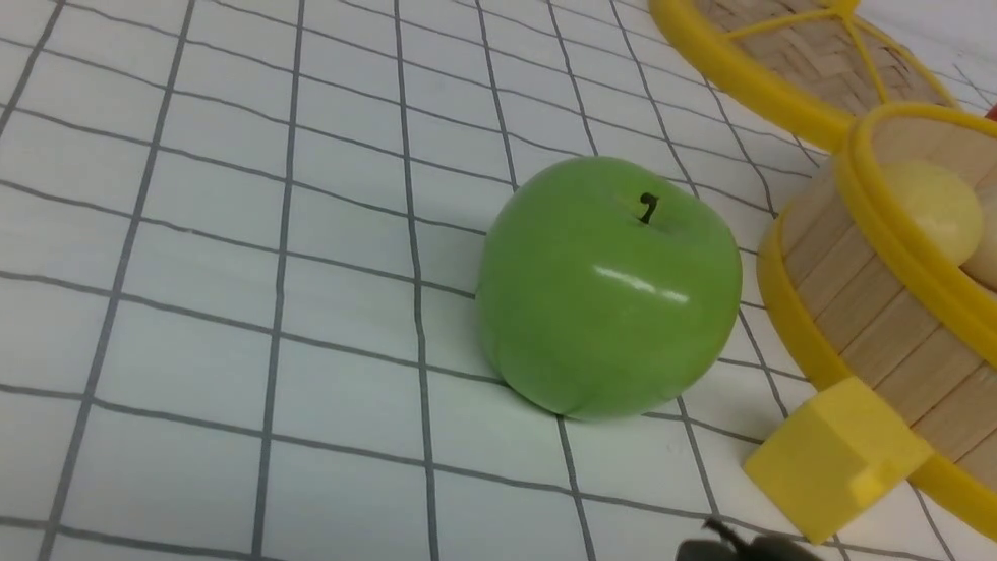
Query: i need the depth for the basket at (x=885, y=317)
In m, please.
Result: 0.332
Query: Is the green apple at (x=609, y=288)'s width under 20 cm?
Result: yes
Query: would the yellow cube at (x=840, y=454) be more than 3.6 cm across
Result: yes
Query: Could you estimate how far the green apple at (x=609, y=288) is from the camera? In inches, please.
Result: 10.0
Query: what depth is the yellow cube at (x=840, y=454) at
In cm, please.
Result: 28.1
